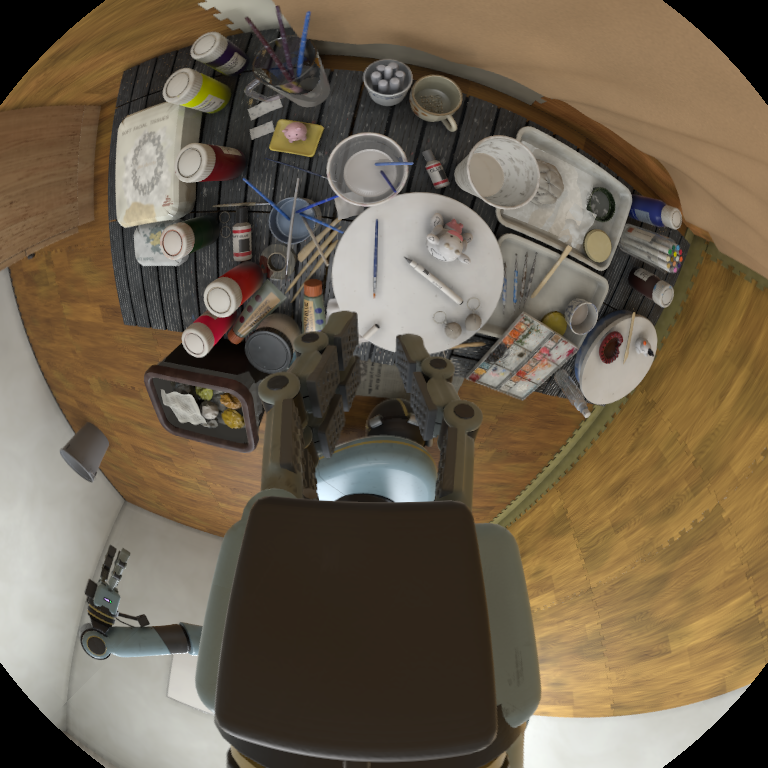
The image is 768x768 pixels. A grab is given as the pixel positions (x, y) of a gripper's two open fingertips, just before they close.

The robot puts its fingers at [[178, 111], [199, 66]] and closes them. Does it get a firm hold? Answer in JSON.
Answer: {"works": true}

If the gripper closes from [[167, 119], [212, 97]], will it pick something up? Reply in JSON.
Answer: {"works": false, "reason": "slips"}

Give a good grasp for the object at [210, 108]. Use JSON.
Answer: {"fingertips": [[176, 110], [203, 67]]}

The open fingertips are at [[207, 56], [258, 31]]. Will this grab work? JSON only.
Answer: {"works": false, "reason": "finger_hits_object"}

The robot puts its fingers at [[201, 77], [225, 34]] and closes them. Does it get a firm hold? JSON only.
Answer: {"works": false, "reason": "blocked"}

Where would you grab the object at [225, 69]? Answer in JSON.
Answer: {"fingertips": [[199, 67], [231, 35]]}

